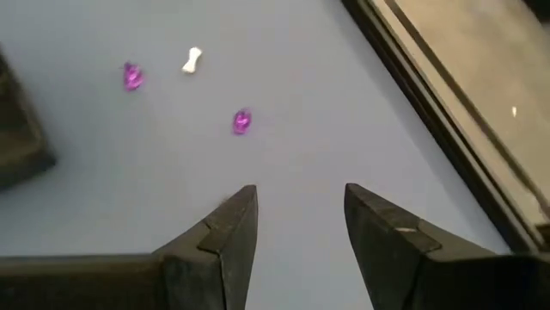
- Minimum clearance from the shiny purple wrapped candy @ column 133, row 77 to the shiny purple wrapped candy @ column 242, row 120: 8.4 cm
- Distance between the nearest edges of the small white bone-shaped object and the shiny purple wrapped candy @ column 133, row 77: 3.4 cm
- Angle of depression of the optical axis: 66°
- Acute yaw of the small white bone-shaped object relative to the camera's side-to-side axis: 78°
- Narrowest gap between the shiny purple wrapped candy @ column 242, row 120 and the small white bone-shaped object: 5.4 cm
